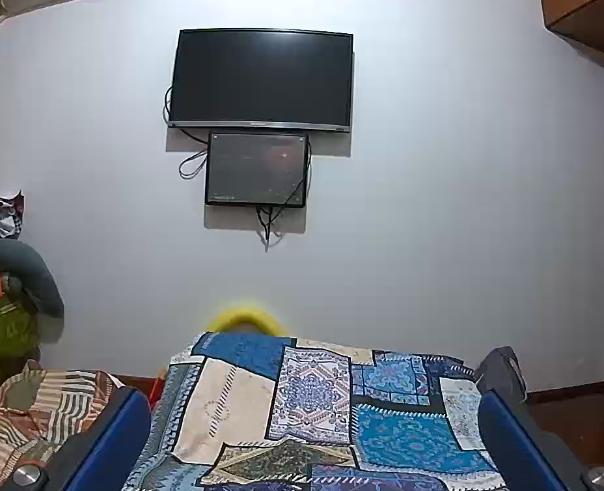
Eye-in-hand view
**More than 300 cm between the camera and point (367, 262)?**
no

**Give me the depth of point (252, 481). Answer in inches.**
roughly 19.4 in

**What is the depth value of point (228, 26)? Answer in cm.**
roughly 155.2 cm

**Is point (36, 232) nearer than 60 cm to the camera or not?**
no

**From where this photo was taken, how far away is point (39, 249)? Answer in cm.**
roughly 157.8 cm

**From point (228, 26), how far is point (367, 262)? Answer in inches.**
roughly 47.4 in

